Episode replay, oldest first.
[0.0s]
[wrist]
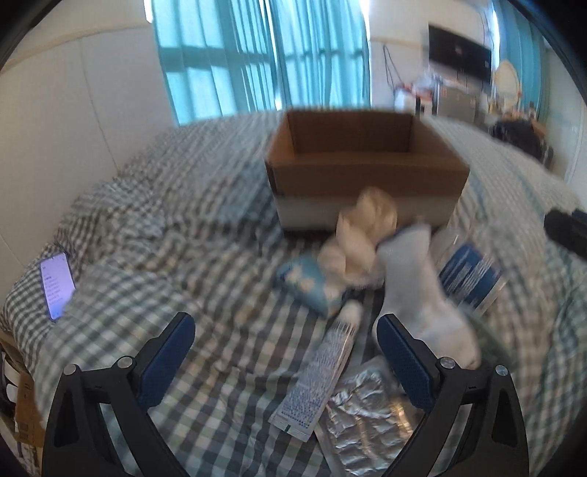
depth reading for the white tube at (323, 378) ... 5.6 in
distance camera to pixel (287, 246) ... 10.5 in
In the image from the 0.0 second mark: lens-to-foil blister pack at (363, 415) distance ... 4.8 in
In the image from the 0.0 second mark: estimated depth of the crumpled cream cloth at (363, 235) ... 7.7 in
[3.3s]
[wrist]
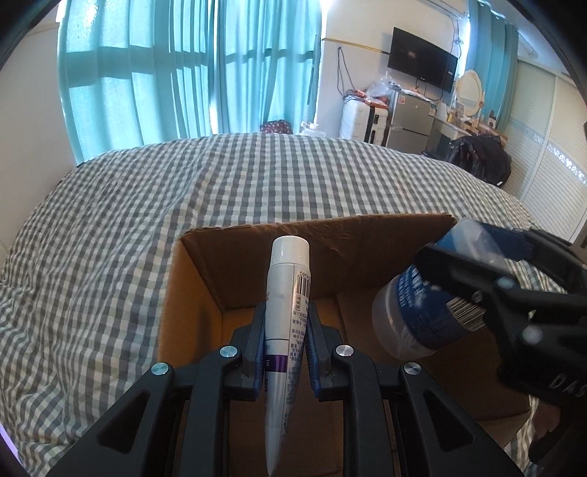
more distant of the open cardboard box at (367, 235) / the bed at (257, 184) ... the bed
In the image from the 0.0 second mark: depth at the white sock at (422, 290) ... 5.5 in
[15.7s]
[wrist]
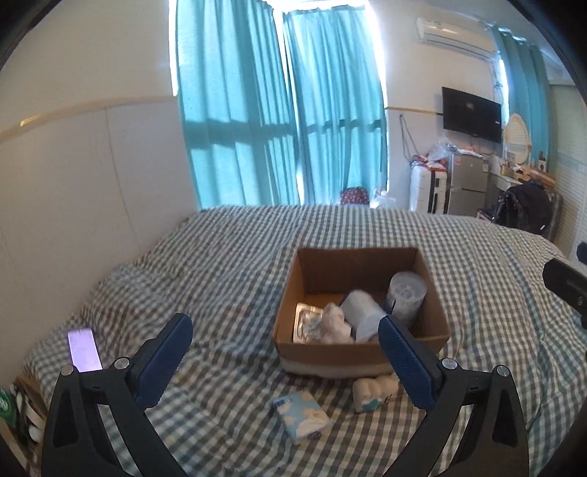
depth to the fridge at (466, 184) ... 54.7 in
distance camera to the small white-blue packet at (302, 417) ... 8.6 in
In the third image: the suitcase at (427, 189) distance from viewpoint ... 60.9 in
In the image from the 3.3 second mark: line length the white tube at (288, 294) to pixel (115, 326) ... 7.5 in
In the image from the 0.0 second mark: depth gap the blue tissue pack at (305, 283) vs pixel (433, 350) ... 3.4 in
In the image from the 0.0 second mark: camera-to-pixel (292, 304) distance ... 8.1 in
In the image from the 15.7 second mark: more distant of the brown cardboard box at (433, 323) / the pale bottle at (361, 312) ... the pale bottle
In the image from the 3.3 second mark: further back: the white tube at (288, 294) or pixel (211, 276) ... pixel (211, 276)
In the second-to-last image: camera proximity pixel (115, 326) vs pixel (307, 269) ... pixel (307, 269)
